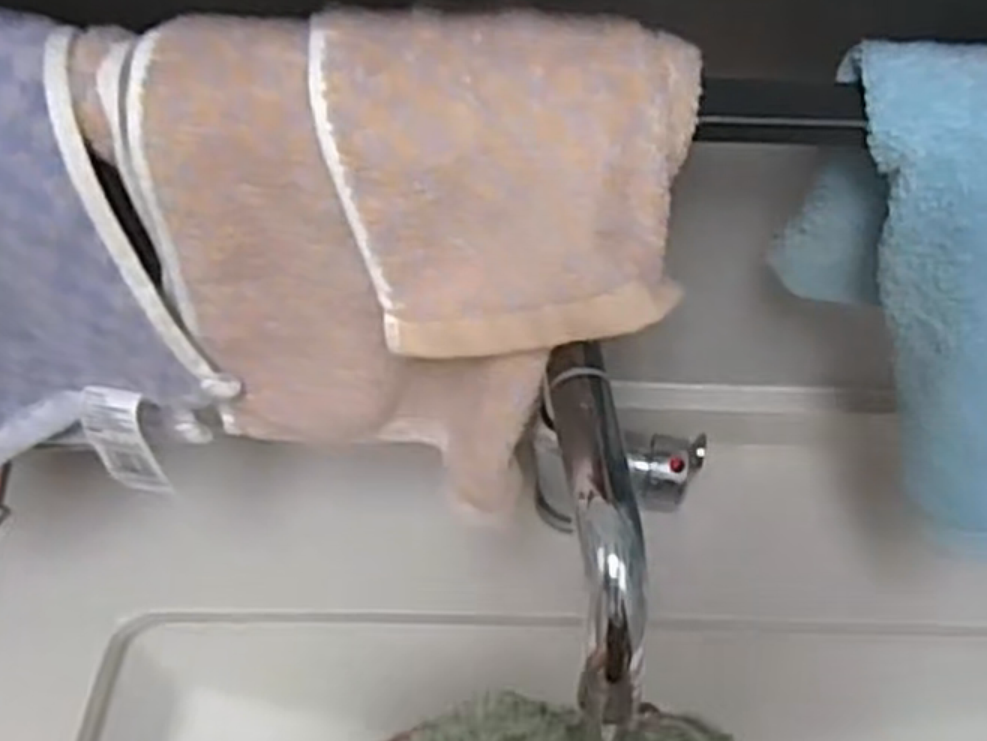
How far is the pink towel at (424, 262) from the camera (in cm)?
37.3
